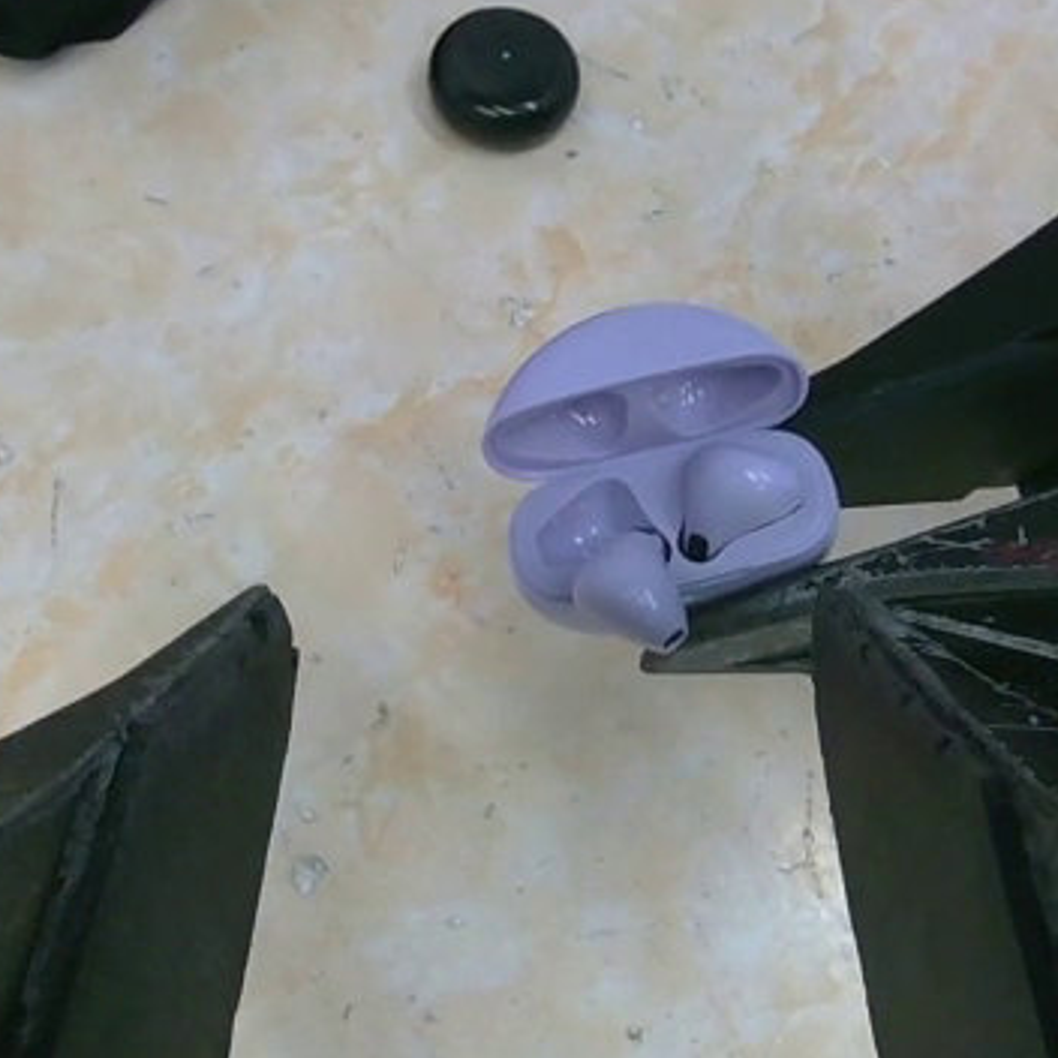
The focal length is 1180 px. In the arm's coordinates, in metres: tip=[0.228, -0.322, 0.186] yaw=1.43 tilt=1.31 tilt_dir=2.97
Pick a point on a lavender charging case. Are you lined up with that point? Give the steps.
Lavender charging case: at (635, 389)
Spot straight below the gripper: (496, 823)
Error right in the image: about 0.011 m
Error up in the image: about 0.033 m
Image right, in the arm's axes = (cos(yaw), sin(yaw)) = (cos(1.43), sin(1.43)) = (0.140, 0.990)
Image up, in the arm's axes = (-sin(yaw), cos(yaw)) = (-0.990, 0.140)
Move = error right * image right + error up * image up = 0.011 * (0.140, 0.990) + 0.033 * (-0.990, 0.140) = (-0.031, 0.016) m
Goal = tip + move = (0.228, -0.322) + (-0.031, 0.016) = (0.197, -0.306) m
Distance to move = sqrt((-0.031)^2 + 0.016^2) = 0.035 m
Lined up (within 0.02 m)? 0.035 >= 0.02, so no
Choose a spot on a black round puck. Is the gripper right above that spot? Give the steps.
Black round puck: at (503, 61)
Spot straight below the gripper: (496, 823)
Error right in the image: about -0.003 m
Error up in the image: about 0.227 m
Image right, in the arm's axes = (cos(yaw), sin(yaw)) = (cos(1.43), sin(1.43)) = (0.140, 0.990)
Image up, in the arm's axes = (-sin(yaw), cos(yaw)) = (-0.990, 0.140)
Move = error right * image right + error up * image up = -0.003 * (0.140, 0.990) + 0.227 * (-0.990, 0.140) = (-0.225, 0.029) m
Goal = tip + move = (0.228, -0.322) + (-0.225, 0.029) = (0.003, -0.293) m
Distance to move = sqrt((-0.225)^2 + 0.029^2) = 0.227 m
Lined up (within 0.02 m)? 0.227 >= 0.02, so no
